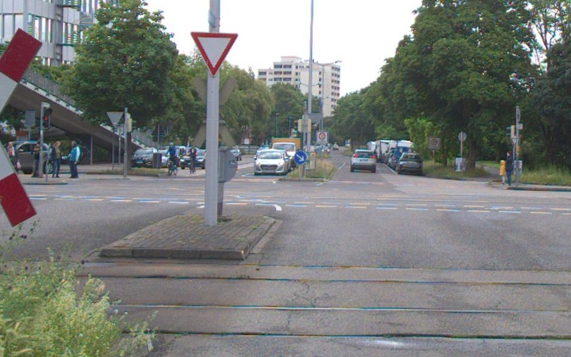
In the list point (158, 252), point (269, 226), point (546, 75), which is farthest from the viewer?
point (546, 75)

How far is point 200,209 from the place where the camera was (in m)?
21.5

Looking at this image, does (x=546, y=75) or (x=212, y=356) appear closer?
(x=212, y=356)

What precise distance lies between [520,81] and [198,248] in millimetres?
54129

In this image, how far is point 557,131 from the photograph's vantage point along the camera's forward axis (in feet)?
220

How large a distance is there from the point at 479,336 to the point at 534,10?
199 feet

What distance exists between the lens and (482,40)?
212 ft

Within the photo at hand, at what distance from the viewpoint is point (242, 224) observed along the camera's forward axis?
58.0ft

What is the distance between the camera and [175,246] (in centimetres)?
1399

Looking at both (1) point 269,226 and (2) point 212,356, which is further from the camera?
(1) point 269,226

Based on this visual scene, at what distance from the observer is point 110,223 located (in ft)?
58.5

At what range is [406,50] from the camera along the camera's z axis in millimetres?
67535

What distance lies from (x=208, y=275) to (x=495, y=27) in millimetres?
56057

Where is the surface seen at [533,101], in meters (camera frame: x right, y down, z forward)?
(15.63, -4.62, 61.08)

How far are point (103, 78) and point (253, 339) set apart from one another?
44569 mm

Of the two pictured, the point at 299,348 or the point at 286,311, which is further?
the point at 286,311

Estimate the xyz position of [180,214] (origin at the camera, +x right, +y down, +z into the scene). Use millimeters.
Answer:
(-2118, 696, 19986)

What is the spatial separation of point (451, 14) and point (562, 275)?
55752mm

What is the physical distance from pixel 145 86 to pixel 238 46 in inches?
1357

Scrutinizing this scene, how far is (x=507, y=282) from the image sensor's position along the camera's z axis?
11677mm

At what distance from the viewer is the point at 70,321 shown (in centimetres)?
639

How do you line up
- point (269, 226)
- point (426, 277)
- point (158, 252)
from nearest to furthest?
point (426, 277)
point (158, 252)
point (269, 226)

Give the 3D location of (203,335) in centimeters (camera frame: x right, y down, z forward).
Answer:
(-66, 122, 811)
